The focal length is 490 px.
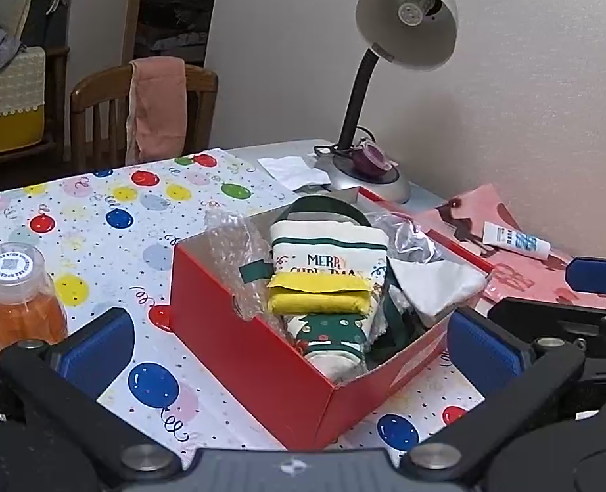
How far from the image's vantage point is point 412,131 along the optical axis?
36.91 inches

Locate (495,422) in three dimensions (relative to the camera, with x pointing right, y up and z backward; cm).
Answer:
(2.9, -2.8, -6.9)

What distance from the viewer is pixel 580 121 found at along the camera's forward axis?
2.345 feet

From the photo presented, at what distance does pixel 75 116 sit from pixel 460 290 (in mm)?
894

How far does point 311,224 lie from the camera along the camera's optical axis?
0.480 m

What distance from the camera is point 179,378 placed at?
17.12 inches

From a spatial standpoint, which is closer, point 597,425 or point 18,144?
point 597,425

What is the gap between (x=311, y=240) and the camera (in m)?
0.468

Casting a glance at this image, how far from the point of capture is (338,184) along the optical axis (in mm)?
802

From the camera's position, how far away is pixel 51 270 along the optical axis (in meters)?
0.505

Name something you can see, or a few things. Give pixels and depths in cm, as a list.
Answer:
- folded yellow cloth (320, 293): 40.9 cm
- desk lamp (402, 33): 60.3 cm
- white cloth (435, 283): 47.4 cm
- red box (251, 349): 39.2 cm
- orange drink bottle (18, 303): 25.0 cm

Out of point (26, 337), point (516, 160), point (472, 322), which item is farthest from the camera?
point (516, 160)

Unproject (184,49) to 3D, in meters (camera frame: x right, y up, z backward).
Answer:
(-0.803, 1.314, -3.066)

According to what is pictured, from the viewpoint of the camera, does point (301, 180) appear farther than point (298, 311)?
Yes

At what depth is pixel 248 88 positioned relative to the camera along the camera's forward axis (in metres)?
1.196

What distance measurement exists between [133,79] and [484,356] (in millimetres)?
1169

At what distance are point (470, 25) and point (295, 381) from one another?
71.6 cm

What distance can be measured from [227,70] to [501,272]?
0.886 m
